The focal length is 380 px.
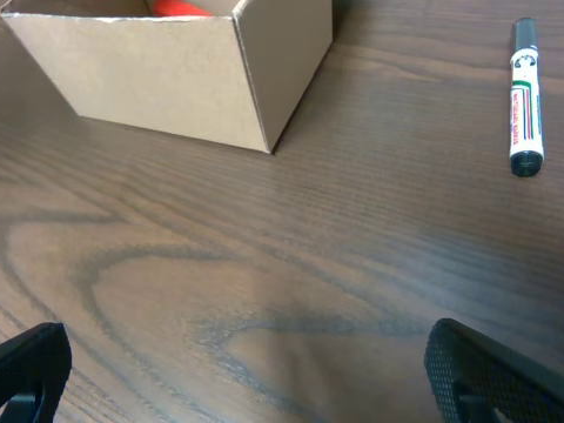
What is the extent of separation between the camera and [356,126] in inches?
10.63

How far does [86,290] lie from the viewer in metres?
0.23

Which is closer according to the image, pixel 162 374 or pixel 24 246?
pixel 162 374

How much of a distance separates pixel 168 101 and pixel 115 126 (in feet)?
0.28

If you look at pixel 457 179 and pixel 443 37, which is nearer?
pixel 457 179

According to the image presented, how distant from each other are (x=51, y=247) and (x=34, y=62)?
0.26 metres

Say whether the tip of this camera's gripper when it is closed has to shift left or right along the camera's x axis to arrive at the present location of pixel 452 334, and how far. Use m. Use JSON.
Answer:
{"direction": "right", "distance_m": 0.047}

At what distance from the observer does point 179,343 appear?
201mm

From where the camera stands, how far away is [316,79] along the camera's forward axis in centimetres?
30.3

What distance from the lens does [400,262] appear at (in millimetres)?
211

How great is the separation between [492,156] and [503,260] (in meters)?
0.07

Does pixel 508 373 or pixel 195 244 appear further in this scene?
pixel 195 244

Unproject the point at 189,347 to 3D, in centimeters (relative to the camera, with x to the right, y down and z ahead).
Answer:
(-4.9, 7.2, 19.9)

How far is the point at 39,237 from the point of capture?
25.3 centimetres

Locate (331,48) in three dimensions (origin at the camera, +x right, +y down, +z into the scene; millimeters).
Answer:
(41, -136, 322)

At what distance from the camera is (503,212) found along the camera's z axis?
0.22m

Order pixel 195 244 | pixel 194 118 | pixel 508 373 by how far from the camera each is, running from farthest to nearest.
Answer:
pixel 194 118 → pixel 195 244 → pixel 508 373

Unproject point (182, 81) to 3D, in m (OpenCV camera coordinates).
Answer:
(-0.060, -0.078, 0.224)

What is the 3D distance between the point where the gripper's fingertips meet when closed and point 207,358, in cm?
11.3

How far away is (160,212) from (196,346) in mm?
95

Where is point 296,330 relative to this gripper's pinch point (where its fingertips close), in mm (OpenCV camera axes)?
(17, 27, 103)

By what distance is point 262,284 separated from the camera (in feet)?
0.70

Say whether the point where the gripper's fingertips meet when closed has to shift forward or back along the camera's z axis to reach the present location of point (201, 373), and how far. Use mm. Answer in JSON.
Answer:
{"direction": "forward", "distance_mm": 97}

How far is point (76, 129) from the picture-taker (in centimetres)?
31.1

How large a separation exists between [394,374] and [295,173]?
0.429ft

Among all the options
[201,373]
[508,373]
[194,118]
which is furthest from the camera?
[194,118]

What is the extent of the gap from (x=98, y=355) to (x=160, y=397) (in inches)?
1.79
